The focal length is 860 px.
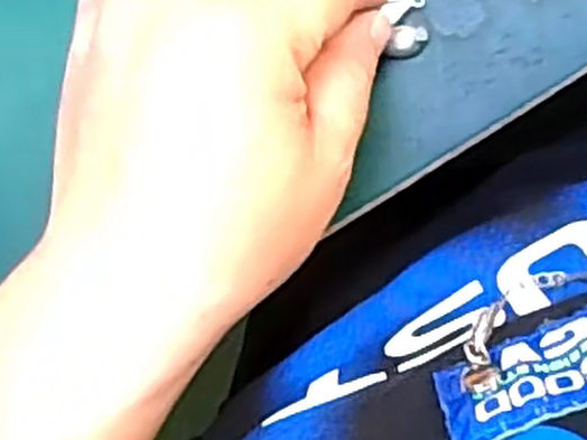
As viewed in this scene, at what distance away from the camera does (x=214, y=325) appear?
0.670 ft

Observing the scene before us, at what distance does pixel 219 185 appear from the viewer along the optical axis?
19.2cm

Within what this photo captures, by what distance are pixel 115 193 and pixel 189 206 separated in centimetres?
1.8

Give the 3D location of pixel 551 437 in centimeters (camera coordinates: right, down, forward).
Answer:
(4.6, 3.8, 15.3)

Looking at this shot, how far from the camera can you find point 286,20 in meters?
0.19

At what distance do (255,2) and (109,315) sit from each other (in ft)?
0.25

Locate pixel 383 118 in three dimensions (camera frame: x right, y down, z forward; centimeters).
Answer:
(2.7, -3.1, 25.9)

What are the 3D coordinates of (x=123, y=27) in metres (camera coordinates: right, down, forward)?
(-0.038, -0.044, 0.197)

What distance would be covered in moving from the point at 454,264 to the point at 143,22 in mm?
110

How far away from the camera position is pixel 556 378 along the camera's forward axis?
0.16 metres

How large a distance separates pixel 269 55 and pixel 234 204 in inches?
1.33

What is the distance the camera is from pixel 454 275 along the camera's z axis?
0.24 m

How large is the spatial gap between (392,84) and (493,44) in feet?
0.11

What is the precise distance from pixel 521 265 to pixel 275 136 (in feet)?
0.28

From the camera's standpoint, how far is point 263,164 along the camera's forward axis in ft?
0.63

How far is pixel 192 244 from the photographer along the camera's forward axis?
0.637 ft

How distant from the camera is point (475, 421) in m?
0.16

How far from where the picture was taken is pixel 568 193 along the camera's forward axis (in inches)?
9.50
